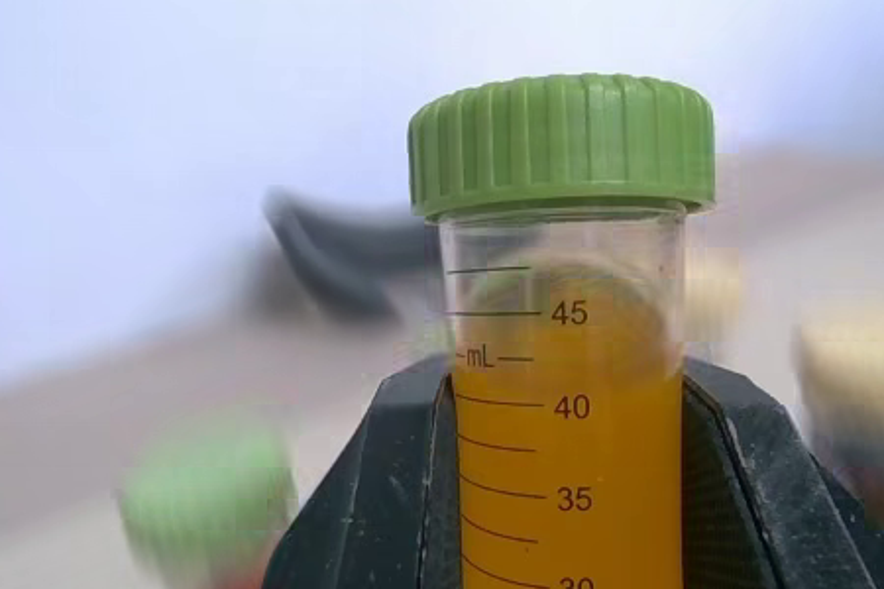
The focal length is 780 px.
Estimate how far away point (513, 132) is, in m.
0.071
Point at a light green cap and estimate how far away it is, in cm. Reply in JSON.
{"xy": [529, 142], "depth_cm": 7.1}
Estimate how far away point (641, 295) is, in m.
0.077
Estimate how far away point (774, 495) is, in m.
0.067
